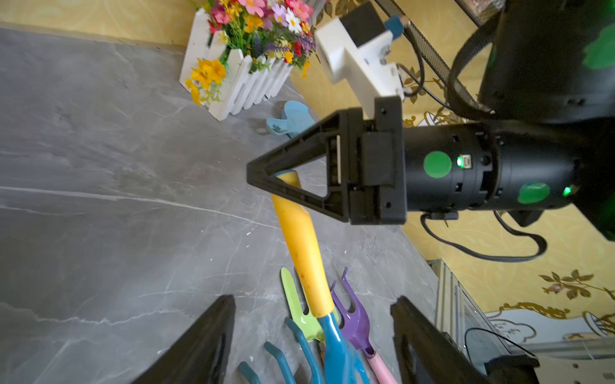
### Which way is the white fence planter from the hand, and how far along each of the hand's axes? [meters] Roughly is fine.
The white fence planter is 0.11 m to the left, 0.06 m up and 0.33 m forward.

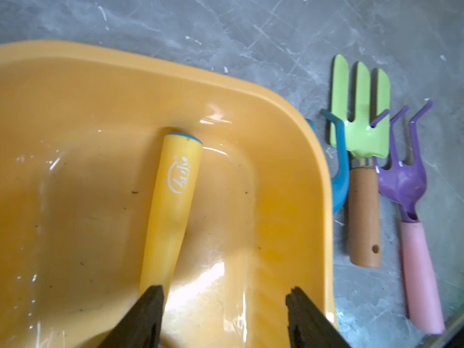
### Which way is the pink handle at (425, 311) from the hand, and how far along each of the hand's axes? [meters] Roughly is fine.
The pink handle is 0.20 m to the right, 0.11 m down and 0.07 m forward.

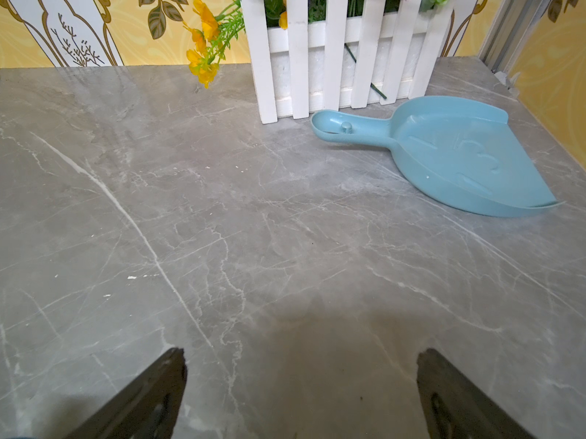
### Which way is the white fence planter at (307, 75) from the hand, and how far along each of the hand's axes? [meters] Roughly is fine.
The white fence planter is 0.01 m to the right, 0.10 m up and 0.23 m forward.

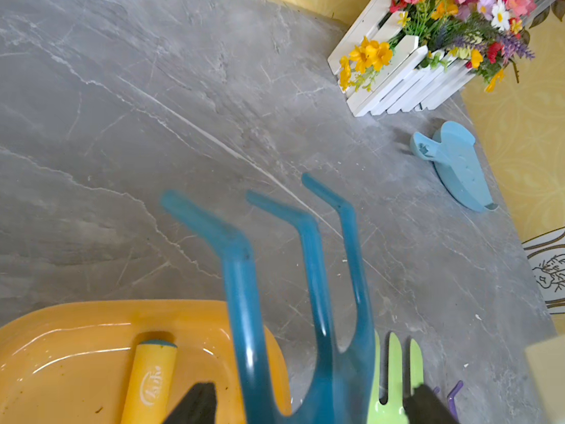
### Which way is the lime-green painted fork from the hand, and how far along each of the hand's axes? [meters] Roughly is fine.
The lime-green painted fork is 0.07 m to the right, 0.21 m down and 0.13 m forward.

